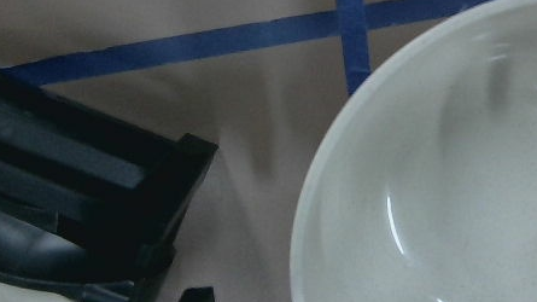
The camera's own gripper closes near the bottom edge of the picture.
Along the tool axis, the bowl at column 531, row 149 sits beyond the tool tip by 6.4 cm.
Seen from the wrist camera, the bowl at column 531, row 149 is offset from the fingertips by 6.2 cm right.
